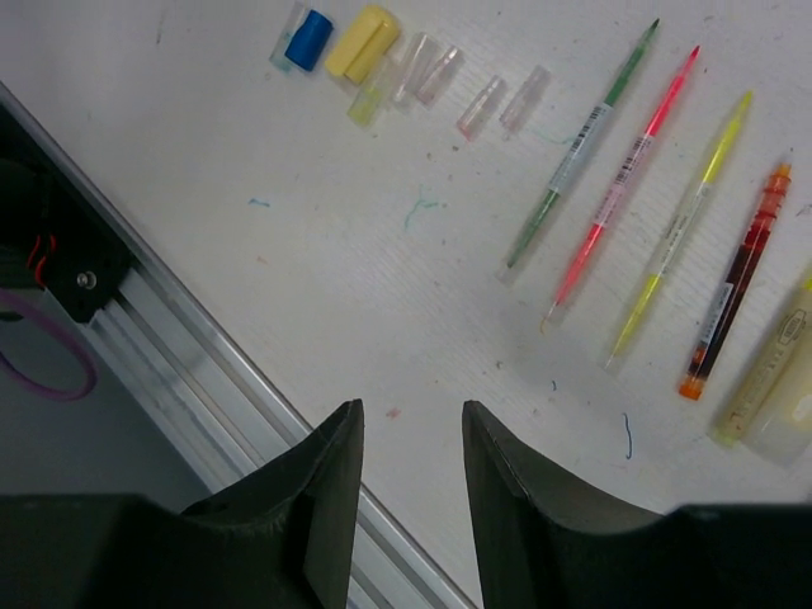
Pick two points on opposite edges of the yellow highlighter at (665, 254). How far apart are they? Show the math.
True size ≈ 14.3 cm
Edges: (606, 365), (751, 93)
Size in the image = √((751 - 606)² + (365 - 93)²) = 308 px
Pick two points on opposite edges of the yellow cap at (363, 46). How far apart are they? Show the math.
True size ≈ 2.3 cm
Edges: (345, 32), (379, 58)
Size in the image = √((379 - 345)² + (58 - 32)²) = 43 px
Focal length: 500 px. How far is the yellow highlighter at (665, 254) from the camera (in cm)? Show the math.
Distance from the camera = focal length × true size / size in the image = 500 × 14.3 / 308 = 23.2 cm
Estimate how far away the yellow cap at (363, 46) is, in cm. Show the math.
Distance from the camera = focal length × true size / size in the image = 500 × 2.3 / 43 = 26.7 cm
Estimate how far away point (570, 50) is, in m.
0.254
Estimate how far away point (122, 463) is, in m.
0.380
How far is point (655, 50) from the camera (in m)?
0.241
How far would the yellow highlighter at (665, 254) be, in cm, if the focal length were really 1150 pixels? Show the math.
Distance from the camera = focal length × true size / size in the image = 1150 × 14.3 / 308 = 53.4 cm
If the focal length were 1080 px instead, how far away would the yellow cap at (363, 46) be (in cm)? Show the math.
Distance from the camera = focal length × true size / size in the image = 1080 × 2.3 / 43 = 57.8 cm
